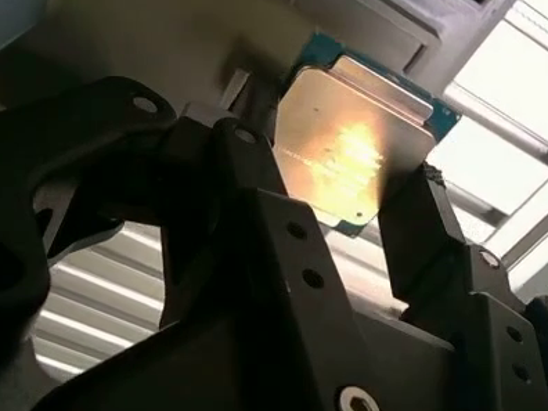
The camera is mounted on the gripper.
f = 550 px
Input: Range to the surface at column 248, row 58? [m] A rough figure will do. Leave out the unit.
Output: 0.21
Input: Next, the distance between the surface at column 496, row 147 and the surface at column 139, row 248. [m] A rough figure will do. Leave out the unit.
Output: 0.18
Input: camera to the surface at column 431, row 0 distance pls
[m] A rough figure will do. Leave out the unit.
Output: 0.19
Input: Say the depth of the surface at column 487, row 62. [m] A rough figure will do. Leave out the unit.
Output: 0.21
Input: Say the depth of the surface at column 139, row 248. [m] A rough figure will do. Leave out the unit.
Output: 0.28
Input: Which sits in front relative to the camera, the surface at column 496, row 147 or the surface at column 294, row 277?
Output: surface at column 294, row 277
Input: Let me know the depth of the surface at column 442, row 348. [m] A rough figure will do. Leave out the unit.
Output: 0.09
